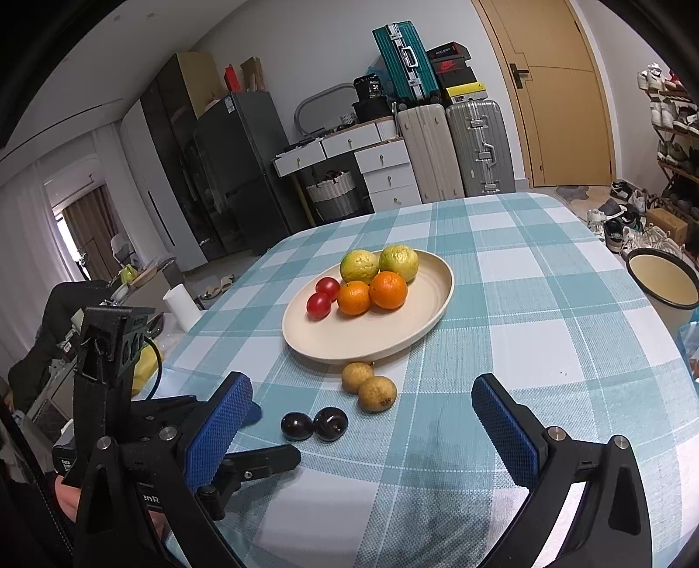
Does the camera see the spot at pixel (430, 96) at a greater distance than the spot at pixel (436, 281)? yes
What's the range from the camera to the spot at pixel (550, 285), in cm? 23.8
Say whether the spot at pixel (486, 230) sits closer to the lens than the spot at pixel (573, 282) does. no
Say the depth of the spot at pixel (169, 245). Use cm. 264.9
